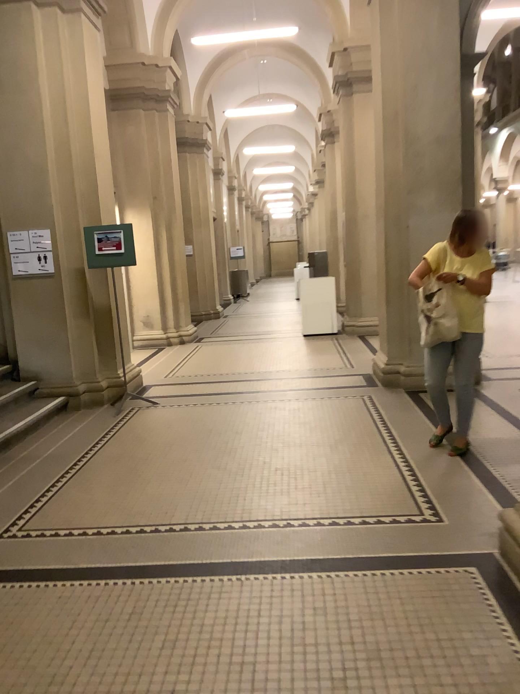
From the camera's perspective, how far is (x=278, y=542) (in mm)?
2885

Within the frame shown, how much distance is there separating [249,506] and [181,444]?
4.23ft

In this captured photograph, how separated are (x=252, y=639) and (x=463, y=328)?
2.49 metres

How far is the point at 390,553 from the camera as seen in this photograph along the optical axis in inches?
107

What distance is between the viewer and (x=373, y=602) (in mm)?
2344

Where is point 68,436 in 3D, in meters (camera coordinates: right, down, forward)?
(-1.63, 0.77, 4.89)

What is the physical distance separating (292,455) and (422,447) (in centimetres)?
93

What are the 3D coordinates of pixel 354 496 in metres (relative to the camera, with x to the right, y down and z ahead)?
(0.55, 0.88, 3.37)

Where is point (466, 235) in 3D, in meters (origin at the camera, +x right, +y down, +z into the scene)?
(1.36, -0.72, 3.84)

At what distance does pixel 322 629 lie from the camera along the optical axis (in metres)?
2.20

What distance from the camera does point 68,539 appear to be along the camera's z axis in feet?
10.1

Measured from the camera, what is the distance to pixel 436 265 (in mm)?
3881

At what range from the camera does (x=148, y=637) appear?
2.22 meters

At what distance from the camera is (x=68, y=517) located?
3.33 m

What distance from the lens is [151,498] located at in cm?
351

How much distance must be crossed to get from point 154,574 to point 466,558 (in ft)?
4.64

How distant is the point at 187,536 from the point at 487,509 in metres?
1.60

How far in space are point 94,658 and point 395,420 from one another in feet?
10.5
